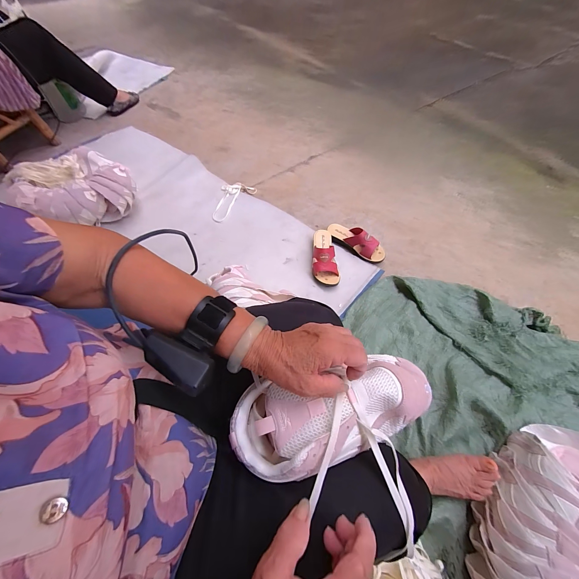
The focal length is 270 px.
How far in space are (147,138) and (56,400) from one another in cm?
161.1

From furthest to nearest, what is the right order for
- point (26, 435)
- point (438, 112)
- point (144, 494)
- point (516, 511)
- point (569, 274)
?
1. point (438, 112)
2. point (569, 274)
3. point (516, 511)
4. point (144, 494)
5. point (26, 435)

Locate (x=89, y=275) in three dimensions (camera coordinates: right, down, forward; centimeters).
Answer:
(-18.5, -1.3, 24.5)

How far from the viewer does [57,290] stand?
0.770 ft

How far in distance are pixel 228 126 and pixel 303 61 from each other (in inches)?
36.89

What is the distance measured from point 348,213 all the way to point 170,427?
0.985 m

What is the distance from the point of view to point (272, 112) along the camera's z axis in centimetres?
154.2

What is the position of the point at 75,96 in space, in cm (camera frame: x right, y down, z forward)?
(-115.1, -104.1, 144.4)

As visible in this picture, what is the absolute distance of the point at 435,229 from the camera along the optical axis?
3.360 feet

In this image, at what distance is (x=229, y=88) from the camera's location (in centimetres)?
168.0

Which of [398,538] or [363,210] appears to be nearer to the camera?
[398,538]

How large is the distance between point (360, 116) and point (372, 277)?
1.076 meters

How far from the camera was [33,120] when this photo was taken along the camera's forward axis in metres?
1.271

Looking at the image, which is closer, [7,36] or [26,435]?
[26,435]

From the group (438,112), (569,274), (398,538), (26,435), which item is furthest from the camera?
(438,112)

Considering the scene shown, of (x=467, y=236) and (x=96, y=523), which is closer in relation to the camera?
(x=96, y=523)

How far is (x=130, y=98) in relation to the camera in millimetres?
1540

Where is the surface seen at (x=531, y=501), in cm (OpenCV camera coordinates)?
(45.3, 39.8, 49.4)

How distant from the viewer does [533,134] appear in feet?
4.517

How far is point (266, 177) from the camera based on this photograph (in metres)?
1.208

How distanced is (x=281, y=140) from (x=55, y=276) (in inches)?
55.05

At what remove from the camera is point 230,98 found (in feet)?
5.237

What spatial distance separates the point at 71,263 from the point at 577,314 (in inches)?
48.76
